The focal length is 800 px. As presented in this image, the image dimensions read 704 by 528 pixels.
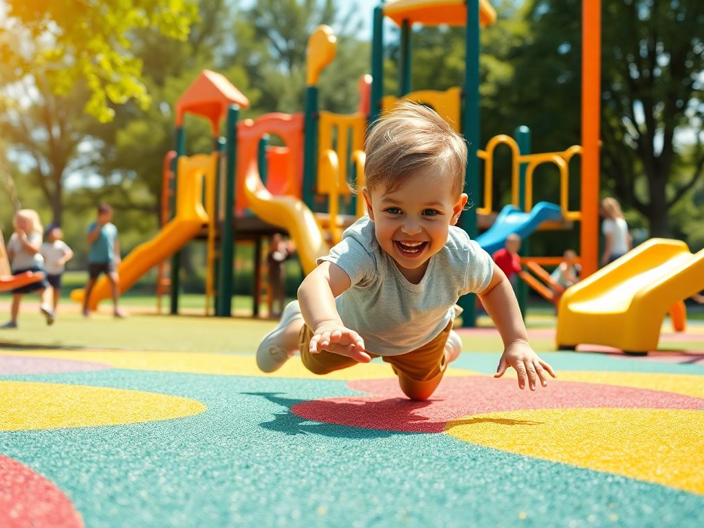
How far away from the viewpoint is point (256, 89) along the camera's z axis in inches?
1545

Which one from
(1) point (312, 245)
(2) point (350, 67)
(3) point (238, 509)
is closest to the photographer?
(3) point (238, 509)

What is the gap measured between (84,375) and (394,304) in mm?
1815

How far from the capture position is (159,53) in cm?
3812

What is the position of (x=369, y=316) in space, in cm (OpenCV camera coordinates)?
(6, 19, 285)

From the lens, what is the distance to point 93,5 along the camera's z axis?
716 centimetres

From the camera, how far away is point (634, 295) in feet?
21.7

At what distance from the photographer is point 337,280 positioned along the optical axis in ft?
8.18

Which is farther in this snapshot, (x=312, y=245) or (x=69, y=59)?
(x=69, y=59)

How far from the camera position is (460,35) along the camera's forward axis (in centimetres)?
3097

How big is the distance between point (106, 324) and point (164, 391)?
279 inches

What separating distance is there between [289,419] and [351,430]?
0.30m

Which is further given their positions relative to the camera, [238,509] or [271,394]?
[271,394]

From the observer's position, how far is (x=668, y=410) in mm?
2876

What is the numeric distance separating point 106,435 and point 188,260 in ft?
117

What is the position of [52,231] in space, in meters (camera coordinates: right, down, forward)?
(-3.89, -0.42, 10.38)

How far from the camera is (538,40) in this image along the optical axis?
2483 cm

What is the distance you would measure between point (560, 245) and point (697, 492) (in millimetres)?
27884

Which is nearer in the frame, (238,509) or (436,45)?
(238,509)

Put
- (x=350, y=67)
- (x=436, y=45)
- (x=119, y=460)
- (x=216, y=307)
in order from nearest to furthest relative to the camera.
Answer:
(x=119, y=460), (x=216, y=307), (x=436, y=45), (x=350, y=67)

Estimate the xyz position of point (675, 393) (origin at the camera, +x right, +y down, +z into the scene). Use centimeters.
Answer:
(139, 56, 349)

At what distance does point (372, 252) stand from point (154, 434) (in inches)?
35.4

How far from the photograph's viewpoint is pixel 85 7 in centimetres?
710
